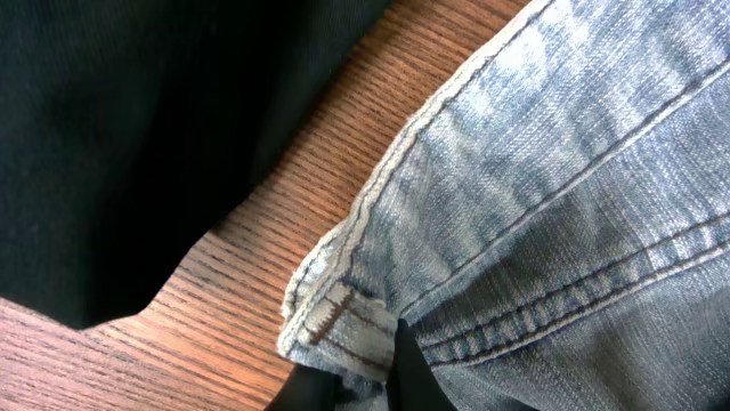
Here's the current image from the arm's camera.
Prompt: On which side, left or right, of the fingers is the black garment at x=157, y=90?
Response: left

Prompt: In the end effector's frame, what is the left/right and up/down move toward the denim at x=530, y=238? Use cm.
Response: right: 4.4 centimeters and up: 2.2 centimeters

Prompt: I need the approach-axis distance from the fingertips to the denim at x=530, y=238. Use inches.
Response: about 0.5 inches

